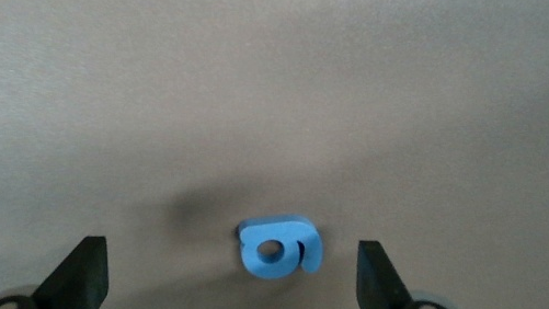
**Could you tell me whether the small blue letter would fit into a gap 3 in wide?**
yes

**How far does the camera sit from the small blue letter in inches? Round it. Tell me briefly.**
I'd say 7 in.

